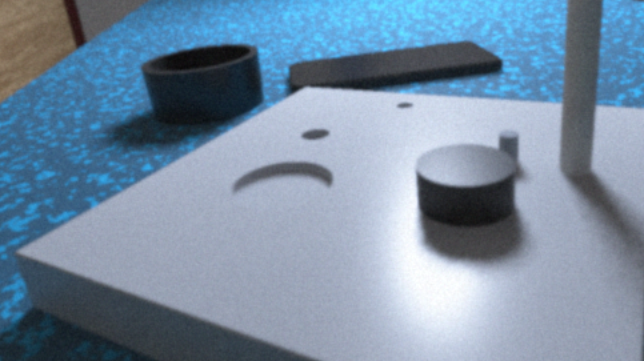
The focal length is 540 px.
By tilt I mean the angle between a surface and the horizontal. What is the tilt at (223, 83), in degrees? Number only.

88

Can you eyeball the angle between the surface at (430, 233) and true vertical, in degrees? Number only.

90

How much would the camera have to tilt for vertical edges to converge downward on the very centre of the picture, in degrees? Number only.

64

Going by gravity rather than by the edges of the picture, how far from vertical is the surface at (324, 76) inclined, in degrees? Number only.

89

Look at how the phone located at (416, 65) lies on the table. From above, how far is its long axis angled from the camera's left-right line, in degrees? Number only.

5

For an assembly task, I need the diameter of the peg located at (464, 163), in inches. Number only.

1

